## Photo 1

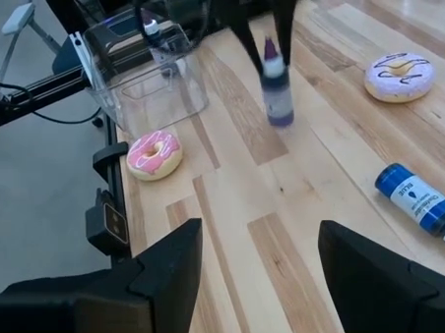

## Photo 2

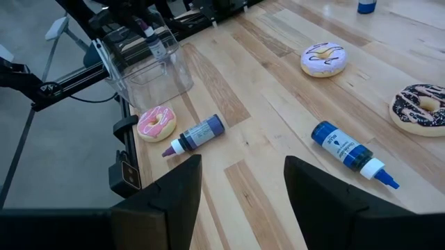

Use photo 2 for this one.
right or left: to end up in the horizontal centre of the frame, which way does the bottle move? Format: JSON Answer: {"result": "left"}
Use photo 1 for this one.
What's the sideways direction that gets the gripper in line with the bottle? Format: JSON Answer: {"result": "right"}
